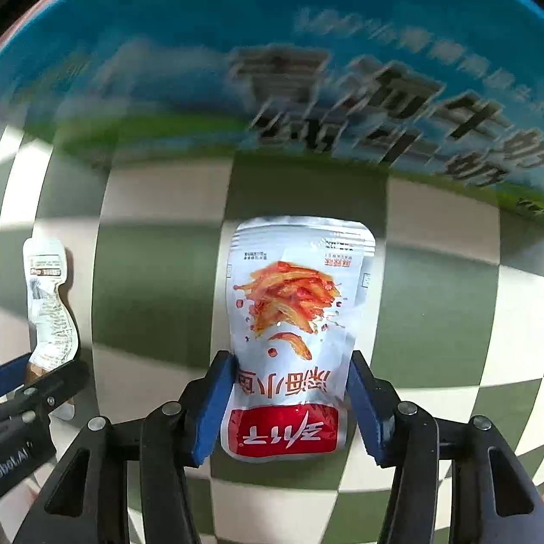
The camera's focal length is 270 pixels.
To grasp the white packet at (298, 275), the gripper must open about 5.0cm.
The camera is separated from the white packet at (298, 275) by 9.9cm.
